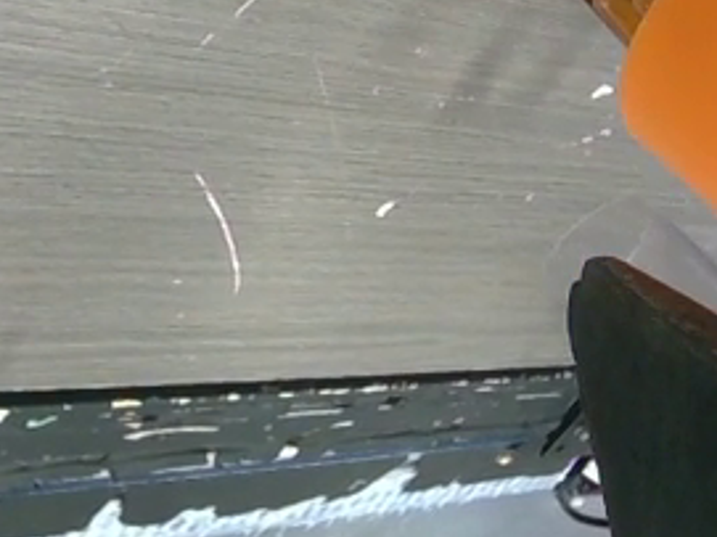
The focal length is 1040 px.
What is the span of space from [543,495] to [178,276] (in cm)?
43.9

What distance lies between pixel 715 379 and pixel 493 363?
0.494m

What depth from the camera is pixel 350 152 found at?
1.335ft

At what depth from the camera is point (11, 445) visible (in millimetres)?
458

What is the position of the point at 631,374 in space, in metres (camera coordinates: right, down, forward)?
(0.032, 0.012, 0.129)

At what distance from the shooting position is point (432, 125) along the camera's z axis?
41.7 cm

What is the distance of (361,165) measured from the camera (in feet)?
1.367

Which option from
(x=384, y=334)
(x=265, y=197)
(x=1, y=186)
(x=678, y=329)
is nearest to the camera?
(x=678, y=329)

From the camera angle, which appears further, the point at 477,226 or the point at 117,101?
the point at 477,226

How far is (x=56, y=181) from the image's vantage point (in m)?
0.353

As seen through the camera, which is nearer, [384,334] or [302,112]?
[302,112]

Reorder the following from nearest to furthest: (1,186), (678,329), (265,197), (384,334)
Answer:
(678,329), (1,186), (265,197), (384,334)

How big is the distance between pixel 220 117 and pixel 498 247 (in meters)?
0.189

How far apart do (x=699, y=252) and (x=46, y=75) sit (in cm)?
40.6

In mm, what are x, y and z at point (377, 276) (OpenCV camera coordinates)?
(8, 3, 481)

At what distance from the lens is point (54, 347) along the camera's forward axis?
0.421 metres

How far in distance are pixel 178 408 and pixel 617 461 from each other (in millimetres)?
379

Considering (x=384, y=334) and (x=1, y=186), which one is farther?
(x=384, y=334)

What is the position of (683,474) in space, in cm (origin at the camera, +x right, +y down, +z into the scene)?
(3.4, 2.1, 11.3)

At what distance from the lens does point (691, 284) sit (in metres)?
0.621

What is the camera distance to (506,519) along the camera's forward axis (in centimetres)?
78.2

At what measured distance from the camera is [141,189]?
37.3 centimetres
